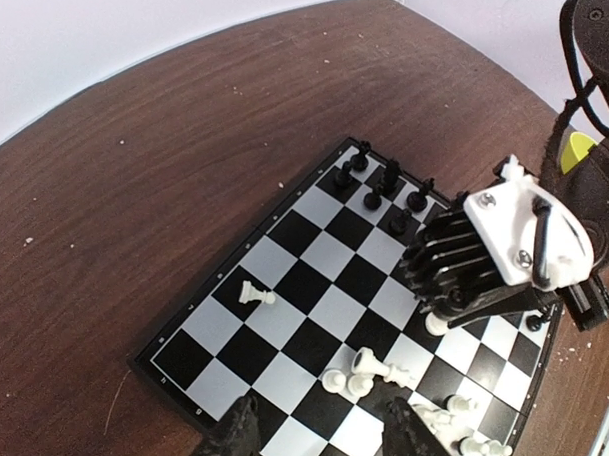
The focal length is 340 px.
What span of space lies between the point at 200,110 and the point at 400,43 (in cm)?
35.0

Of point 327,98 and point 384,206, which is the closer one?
point 384,206

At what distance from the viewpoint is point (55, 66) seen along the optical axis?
0.316 m

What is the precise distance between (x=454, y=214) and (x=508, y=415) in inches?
8.17

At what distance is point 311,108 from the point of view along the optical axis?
36.6cm

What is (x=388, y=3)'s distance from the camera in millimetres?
580

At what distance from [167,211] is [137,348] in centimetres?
12.3

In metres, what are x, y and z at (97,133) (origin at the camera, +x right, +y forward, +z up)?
(-0.231, 0.318, 0.106)

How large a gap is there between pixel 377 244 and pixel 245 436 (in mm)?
209

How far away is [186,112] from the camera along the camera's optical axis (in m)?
0.344

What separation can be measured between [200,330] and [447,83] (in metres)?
0.461

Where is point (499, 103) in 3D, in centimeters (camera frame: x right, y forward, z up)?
(30.1, 44.1, 19.7)

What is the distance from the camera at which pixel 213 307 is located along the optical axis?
0.227 m

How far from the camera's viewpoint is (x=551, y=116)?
1.510ft

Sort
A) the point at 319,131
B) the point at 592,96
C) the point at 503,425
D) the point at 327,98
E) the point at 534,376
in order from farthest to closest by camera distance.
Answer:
the point at 592,96
the point at 327,98
the point at 319,131
the point at 534,376
the point at 503,425

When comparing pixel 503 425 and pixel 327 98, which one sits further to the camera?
pixel 327 98

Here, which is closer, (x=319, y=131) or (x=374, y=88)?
(x=319, y=131)

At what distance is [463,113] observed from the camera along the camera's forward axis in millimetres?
407

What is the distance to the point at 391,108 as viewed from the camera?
0.386 m

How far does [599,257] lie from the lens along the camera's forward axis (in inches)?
4.57

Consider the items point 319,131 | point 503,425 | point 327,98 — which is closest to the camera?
point 503,425

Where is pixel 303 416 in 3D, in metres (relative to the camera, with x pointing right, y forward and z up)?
(-0.002, 0.197, -0.123)

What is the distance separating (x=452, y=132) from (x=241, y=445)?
1.333 ft
